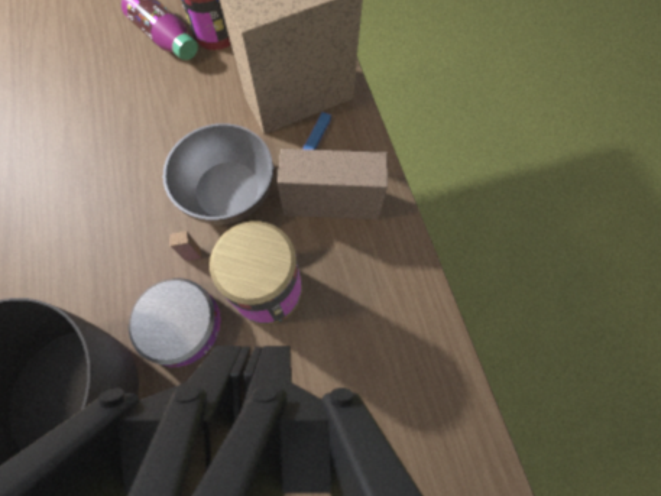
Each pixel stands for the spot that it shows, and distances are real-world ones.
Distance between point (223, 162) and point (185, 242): 5.1 in
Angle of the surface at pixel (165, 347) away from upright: 90 deg
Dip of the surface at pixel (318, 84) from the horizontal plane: 90 deg
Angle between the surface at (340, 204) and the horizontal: 90 deg
